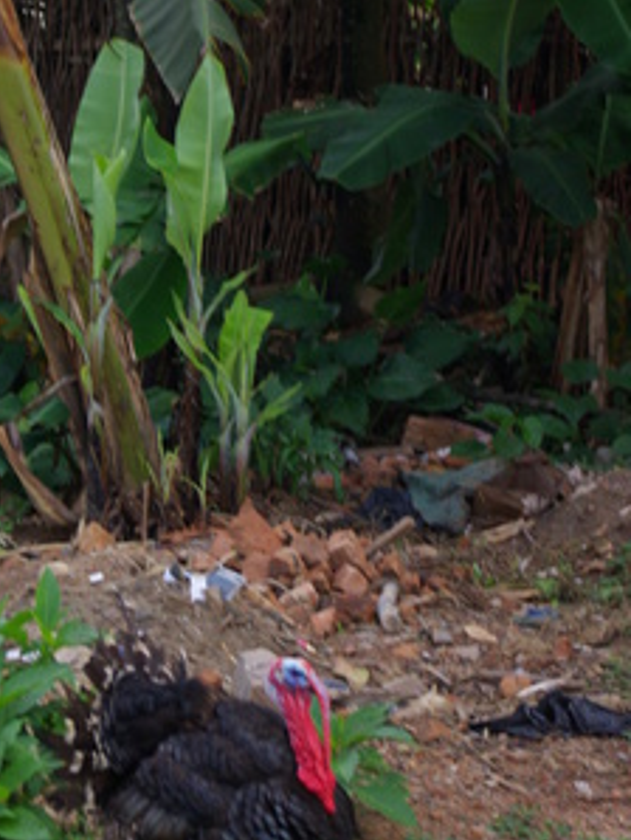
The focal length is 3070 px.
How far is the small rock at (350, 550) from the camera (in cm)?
995.0
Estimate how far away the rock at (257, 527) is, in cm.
1010.0
